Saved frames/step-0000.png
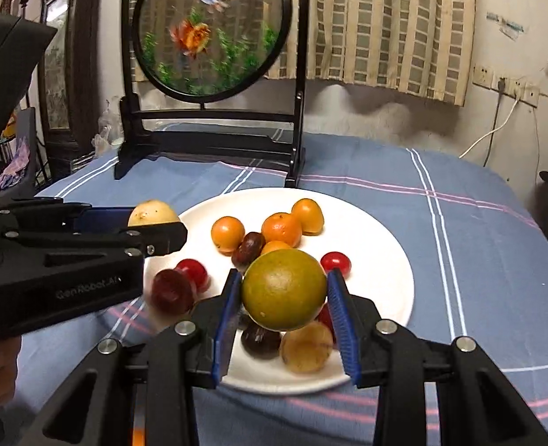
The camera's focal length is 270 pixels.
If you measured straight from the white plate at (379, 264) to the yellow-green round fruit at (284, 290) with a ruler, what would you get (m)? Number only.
0.188
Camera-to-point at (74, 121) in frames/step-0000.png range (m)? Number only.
1.128
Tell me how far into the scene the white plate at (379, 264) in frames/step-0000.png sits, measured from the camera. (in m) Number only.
0.262
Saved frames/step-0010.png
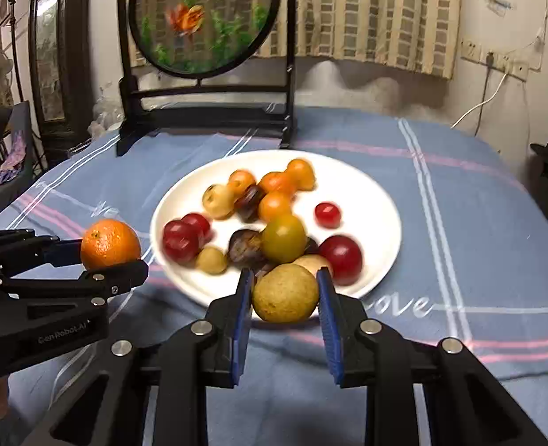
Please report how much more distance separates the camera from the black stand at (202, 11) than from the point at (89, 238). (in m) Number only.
0.196
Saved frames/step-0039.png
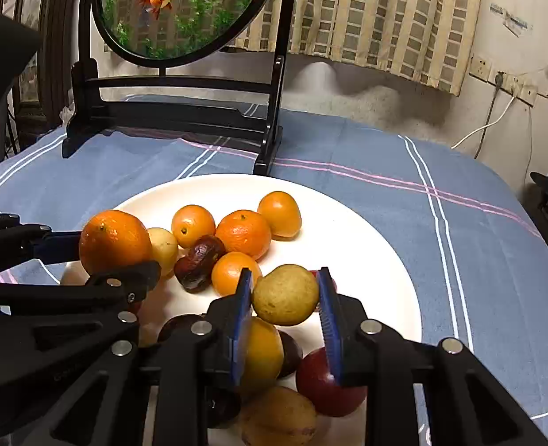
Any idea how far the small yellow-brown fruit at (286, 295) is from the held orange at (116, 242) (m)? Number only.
0.092
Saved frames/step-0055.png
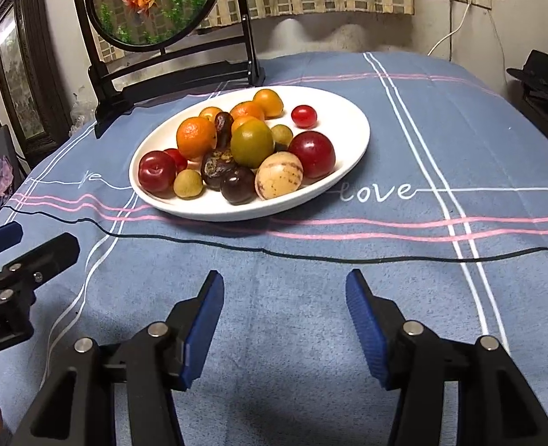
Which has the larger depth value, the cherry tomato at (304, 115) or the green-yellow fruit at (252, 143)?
cherry tomato
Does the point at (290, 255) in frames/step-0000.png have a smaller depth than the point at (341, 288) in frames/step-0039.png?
Yep.
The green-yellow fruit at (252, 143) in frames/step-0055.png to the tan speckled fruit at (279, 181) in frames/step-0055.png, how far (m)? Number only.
0.042
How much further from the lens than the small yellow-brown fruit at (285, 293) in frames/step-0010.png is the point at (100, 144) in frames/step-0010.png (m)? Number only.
0.393
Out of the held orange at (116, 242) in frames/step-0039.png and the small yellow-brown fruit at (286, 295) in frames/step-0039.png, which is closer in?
small yellow-brown fruit
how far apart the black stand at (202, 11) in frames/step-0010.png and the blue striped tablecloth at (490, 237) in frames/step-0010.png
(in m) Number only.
0.547
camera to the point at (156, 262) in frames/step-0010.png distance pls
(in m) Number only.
0.261
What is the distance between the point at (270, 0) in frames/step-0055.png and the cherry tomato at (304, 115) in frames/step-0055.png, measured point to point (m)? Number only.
0.843
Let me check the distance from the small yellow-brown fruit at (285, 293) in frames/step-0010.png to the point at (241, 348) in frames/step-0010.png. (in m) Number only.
0.032
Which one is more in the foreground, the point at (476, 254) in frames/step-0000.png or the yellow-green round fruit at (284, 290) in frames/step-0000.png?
yellow-green round fruit at (284, 290) in frames/step-0000.png
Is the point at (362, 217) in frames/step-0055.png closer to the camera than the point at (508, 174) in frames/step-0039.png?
Yep.
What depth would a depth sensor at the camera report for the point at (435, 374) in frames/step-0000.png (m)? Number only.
0.062
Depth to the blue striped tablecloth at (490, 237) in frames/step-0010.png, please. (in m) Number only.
0.249
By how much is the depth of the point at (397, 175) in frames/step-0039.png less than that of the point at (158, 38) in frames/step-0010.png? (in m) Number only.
0.053
